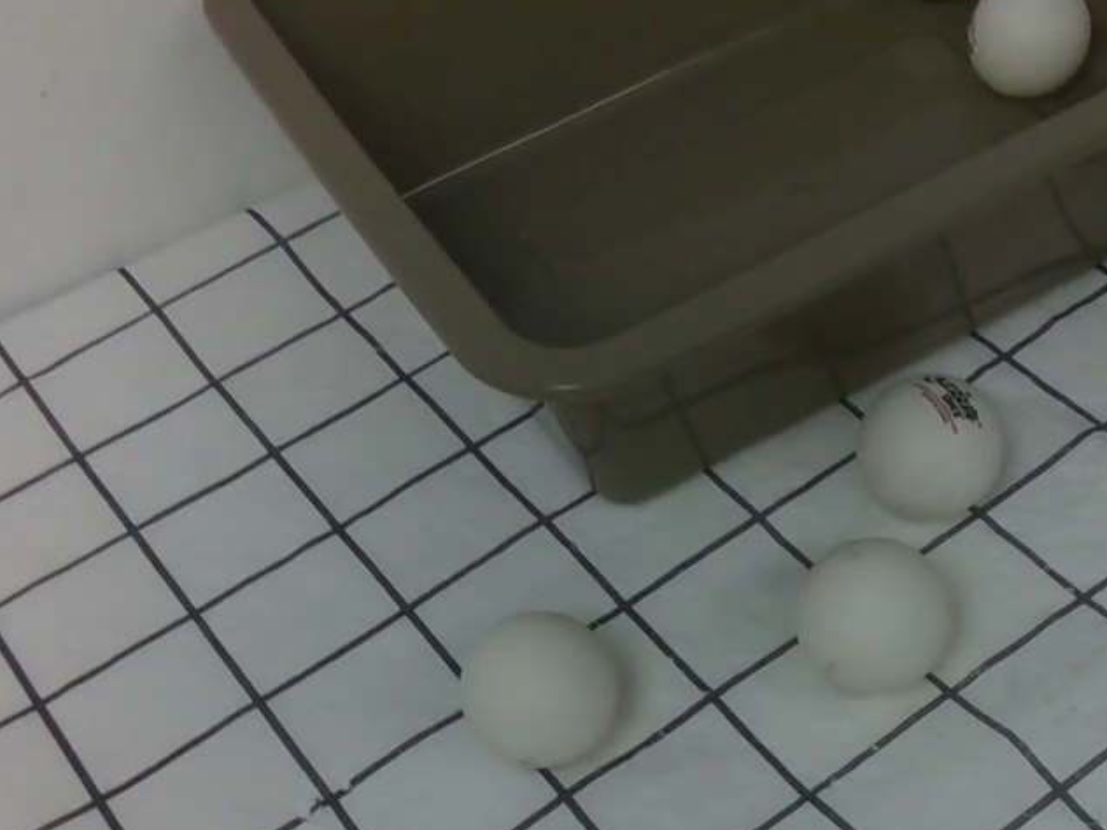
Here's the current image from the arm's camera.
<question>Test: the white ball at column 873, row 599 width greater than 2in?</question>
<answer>no</answer>
